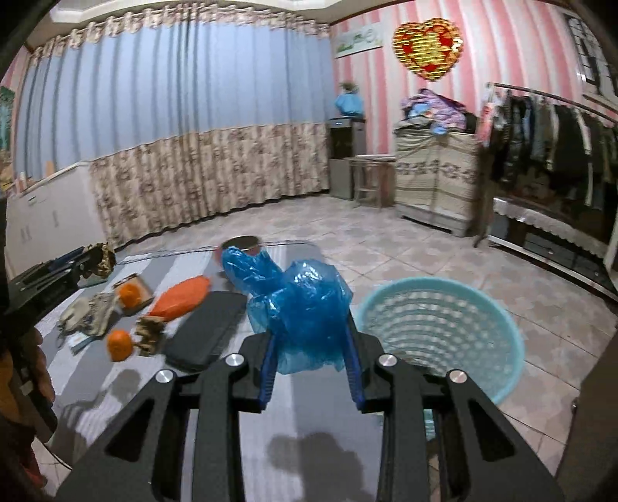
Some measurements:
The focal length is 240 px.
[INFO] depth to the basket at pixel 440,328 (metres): 0.38
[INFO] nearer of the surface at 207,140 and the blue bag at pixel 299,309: blue bag at pixel 299,309
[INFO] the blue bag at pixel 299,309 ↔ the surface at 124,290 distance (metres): 0.40
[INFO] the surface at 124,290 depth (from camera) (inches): 13
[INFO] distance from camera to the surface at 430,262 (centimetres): 141
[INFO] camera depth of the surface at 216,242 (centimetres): 184
